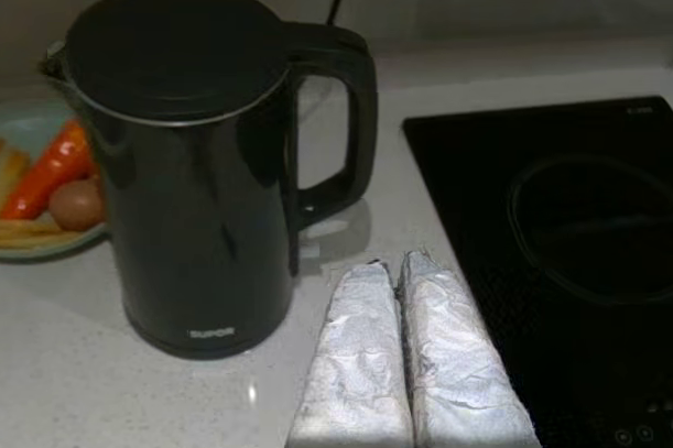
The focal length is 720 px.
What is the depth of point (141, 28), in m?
0.424
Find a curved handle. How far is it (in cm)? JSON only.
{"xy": [326, 46], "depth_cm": 43.2}
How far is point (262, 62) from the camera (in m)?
0.418
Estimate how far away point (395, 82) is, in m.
0.771
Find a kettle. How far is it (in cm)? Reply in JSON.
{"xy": [180, 66], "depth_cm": 41.0}
